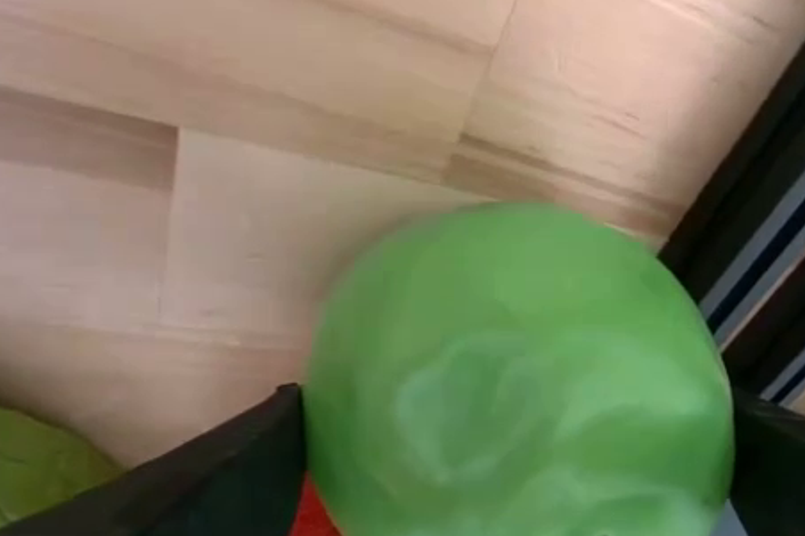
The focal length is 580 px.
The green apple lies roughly three centimetres from the fingertips.
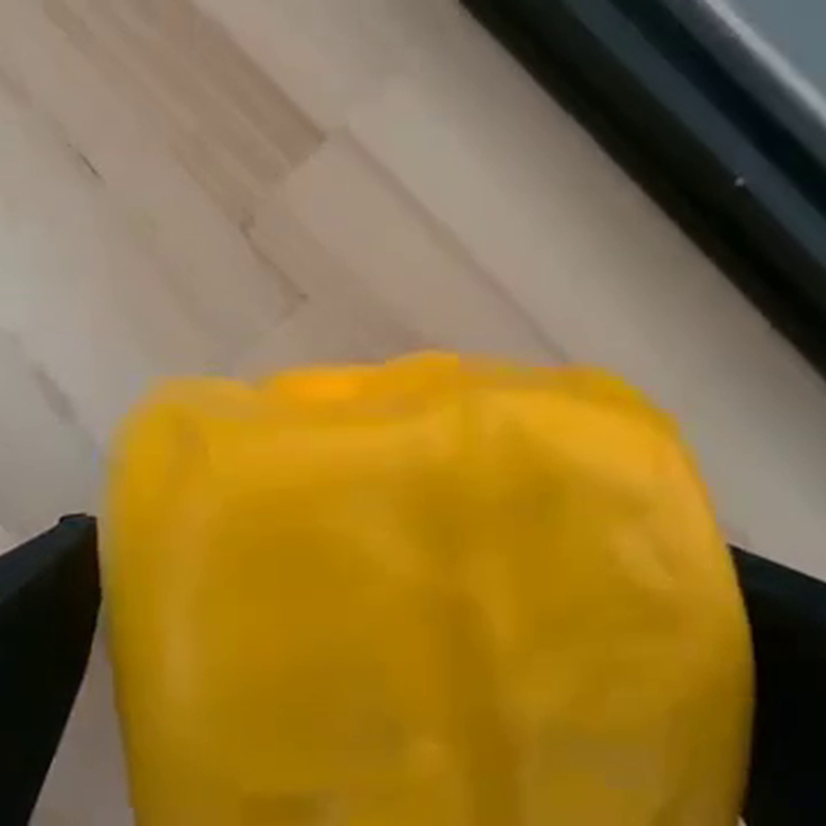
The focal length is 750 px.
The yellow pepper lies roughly three centimetres from the fingertips.
